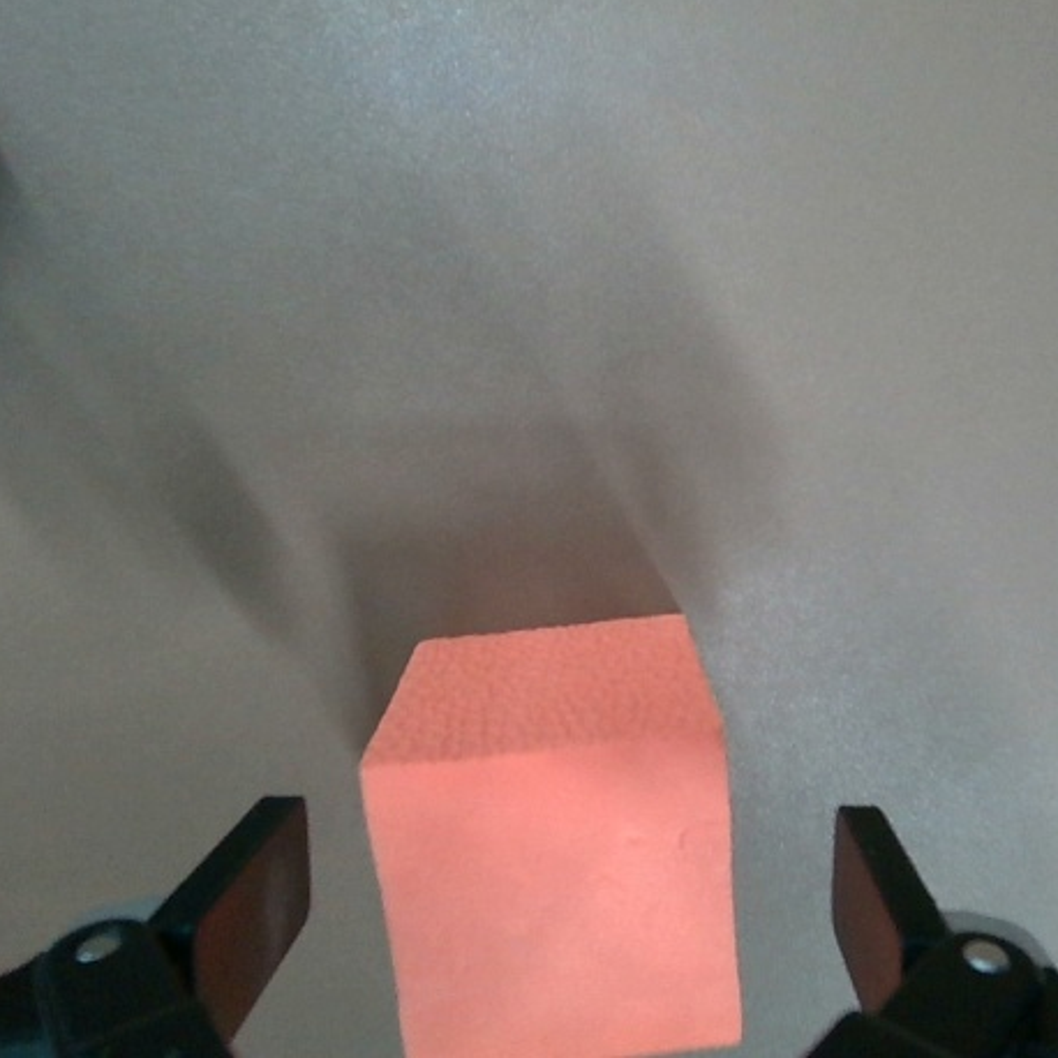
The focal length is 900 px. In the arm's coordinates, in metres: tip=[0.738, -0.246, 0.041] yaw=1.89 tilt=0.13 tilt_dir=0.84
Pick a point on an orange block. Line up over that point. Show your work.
Orange block: pixel (553, 851)
Spot straight below the gripper: (572, 852)
Error right in the picture ≈ -0.003 m
Error up in the picture ≈ 0.009 m
Picture right, in the arm's axes = (cos(yaw), sin(yaw)) = (cos(1.89), sin(1.89)) = (-0.314, 0.949)
Picture up, in the arm's axes = (-sin(yaw), cos(yaw)) = (-0.949, -0.314)
Move = error right × picture right + error up × picture up = -0.003 × (-0.314, 0.949) + 0.009 × (-0.949, -0.314) = (-0.008, -0.006) m
Goal = tip + move = (0.738, -0.246) + (-0.008, -0.006) = (0.730, -0.252) m
Distance to move = √((-0.008)² + (-0.006)²) = 0.010 m
Already lined up (within 0.02 m)? 0.010 < 0.02, so yes
